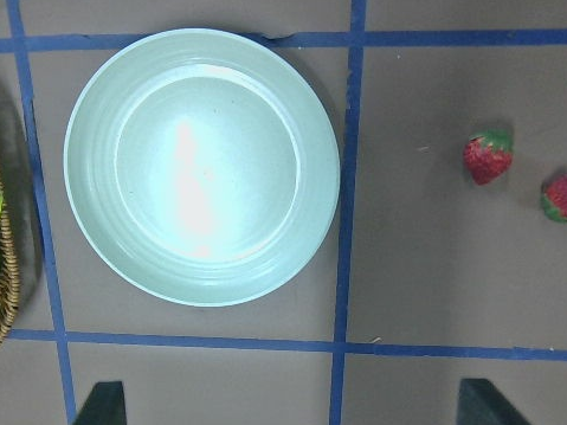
What's the along-axis gap between the gripper tips and the small red strawberry at [487, 156]?
22.7 cm
Where's the small red strawberry at [487, 156] relative to the claw, left or right?
right
Tool frame: the small red strawberry at [487, 156]'s up/down offset from the tool axis?
up 6.0 cm
